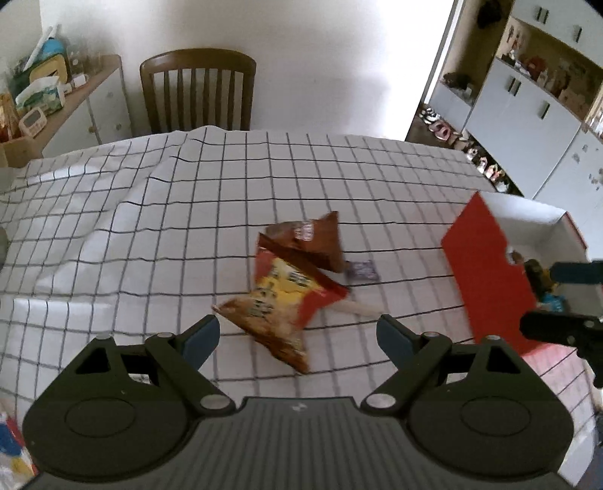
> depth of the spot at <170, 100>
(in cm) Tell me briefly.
The estimated depth of the spot at <170, 100> from the camera is 90.6cm.
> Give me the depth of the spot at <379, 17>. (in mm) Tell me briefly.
The camera is separated from the spot at <379, 17> by 767mm.
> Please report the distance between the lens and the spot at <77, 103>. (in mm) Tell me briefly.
The distance from the camera to the spot at <77, 103> is 515mm.
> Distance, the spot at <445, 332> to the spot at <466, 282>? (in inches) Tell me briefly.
The spot at <466, 282> lies at a distance from the spot at <445, 332> of about 3.0in.
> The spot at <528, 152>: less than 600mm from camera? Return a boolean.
false
